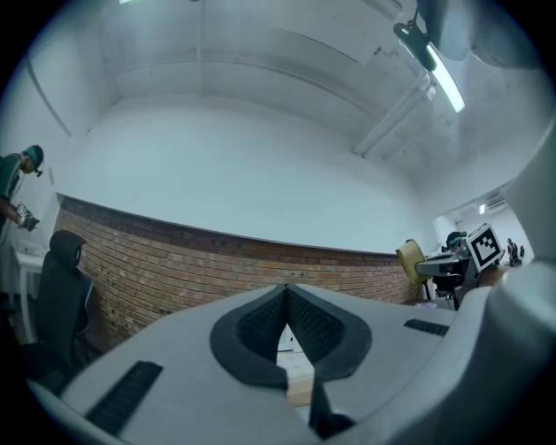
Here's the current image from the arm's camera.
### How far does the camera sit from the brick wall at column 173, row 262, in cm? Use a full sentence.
The brick wall at column 173, row 262 sits 83.6 cm from the camera.

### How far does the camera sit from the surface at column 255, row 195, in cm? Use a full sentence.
The surface at column 255, row 195 sits 100.5 cm from the camera.

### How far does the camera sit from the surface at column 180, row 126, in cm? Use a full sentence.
The surface at column 180, row 126 sits 101.3 cm from the camera.

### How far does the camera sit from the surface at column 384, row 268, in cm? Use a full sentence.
The surface at column 384, row 268 sits 133.1 cm from the camera.

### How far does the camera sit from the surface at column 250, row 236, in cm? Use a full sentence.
The surface at column 250, row 236 sits 90.8 cm from the camera.

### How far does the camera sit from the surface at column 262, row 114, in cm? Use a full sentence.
The surface at column 262, row 114 sits 134.1 cm from the camera.

